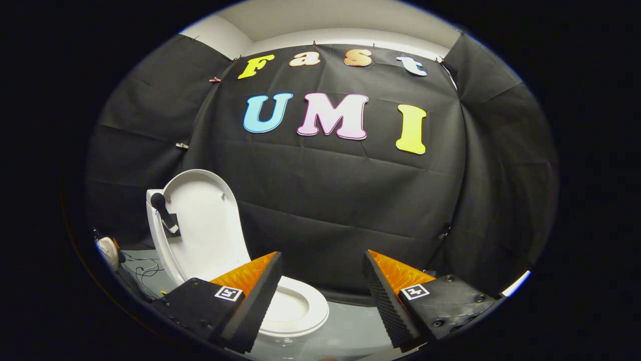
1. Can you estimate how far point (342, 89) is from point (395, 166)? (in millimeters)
Approx. 611 mm
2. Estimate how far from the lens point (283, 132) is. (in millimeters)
Approx. 850 mm
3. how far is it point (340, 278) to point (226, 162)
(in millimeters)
Approx. 1056 mm
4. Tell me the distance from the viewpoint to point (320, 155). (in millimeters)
Approx. 799 mm
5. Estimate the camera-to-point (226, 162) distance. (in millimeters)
Approx. 927 mm
